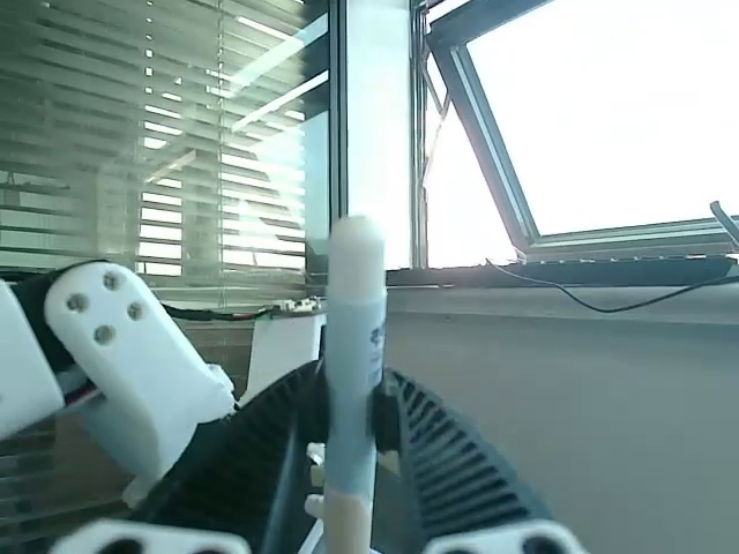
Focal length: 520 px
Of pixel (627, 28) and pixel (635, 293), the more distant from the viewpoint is pixel (627, 28).
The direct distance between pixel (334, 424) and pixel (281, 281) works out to 74cm.
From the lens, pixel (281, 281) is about 84cm away.
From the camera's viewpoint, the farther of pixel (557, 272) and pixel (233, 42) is pixel (233, 42).
